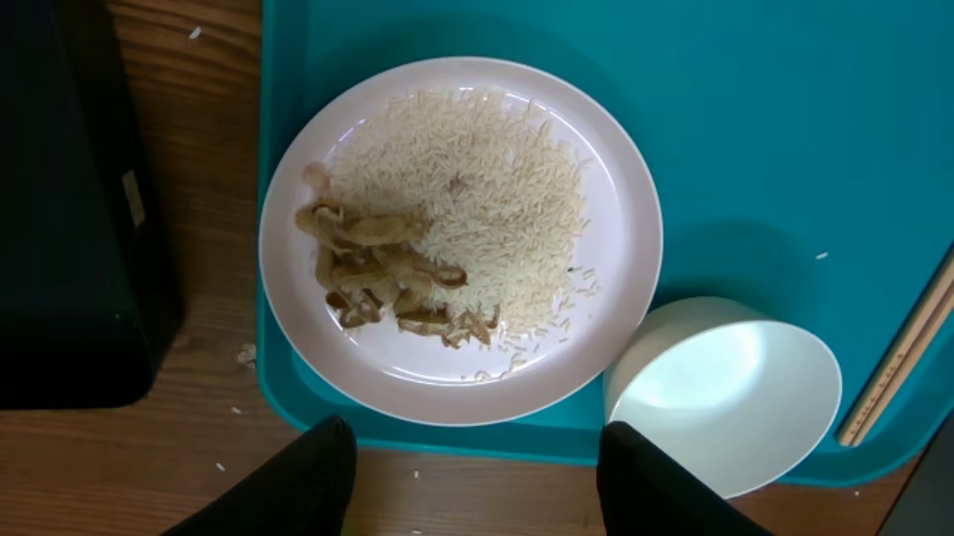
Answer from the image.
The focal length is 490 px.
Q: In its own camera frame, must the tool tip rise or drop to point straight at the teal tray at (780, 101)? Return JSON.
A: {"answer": "up"}
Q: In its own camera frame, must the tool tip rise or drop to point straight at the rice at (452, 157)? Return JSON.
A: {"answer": "up"}
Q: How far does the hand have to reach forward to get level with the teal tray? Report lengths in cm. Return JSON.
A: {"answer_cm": 16.5}
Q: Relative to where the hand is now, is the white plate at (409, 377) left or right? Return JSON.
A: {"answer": "left"}
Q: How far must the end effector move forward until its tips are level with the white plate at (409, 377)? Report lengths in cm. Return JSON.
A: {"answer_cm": 14.1}
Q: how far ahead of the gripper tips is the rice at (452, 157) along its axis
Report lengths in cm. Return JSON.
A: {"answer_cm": 14.2}
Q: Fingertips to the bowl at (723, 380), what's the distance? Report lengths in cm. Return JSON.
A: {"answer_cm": 24.3}
